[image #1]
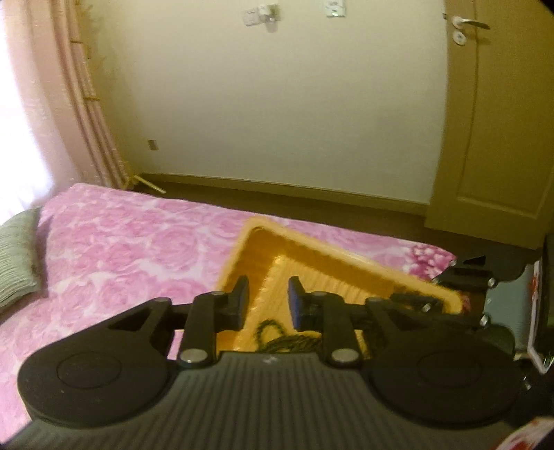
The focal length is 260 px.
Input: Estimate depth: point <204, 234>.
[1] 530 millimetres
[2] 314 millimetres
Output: 1
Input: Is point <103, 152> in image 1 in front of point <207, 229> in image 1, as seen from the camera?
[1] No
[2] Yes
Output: 1
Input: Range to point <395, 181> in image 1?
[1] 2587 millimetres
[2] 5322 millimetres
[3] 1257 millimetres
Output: 3
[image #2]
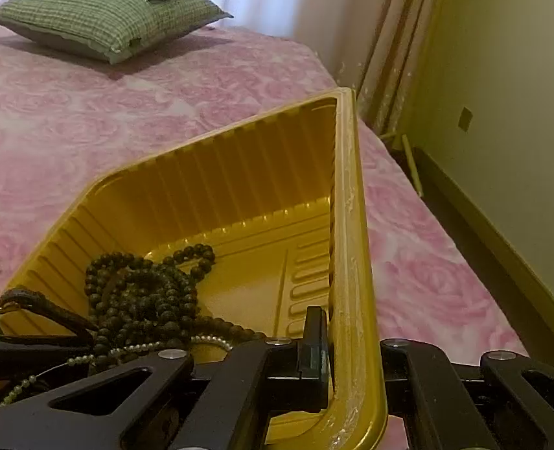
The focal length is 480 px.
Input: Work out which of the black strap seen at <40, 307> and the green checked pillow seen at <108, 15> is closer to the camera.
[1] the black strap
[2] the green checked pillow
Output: 1
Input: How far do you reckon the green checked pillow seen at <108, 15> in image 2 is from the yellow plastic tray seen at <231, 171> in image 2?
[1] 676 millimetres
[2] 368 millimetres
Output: 1
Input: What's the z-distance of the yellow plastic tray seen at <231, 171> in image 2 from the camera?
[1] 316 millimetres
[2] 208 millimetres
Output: 1
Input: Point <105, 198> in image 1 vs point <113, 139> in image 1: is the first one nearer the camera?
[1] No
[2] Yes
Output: 2
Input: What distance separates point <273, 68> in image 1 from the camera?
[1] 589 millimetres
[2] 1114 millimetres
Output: 2
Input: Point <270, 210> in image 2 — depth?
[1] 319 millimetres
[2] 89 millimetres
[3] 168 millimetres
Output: 1
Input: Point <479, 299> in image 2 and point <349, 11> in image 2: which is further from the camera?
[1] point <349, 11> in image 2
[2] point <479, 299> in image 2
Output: 1
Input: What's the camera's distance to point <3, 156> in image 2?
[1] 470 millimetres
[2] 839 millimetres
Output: 1
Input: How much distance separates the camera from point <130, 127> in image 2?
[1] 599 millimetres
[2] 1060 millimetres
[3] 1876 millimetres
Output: 1
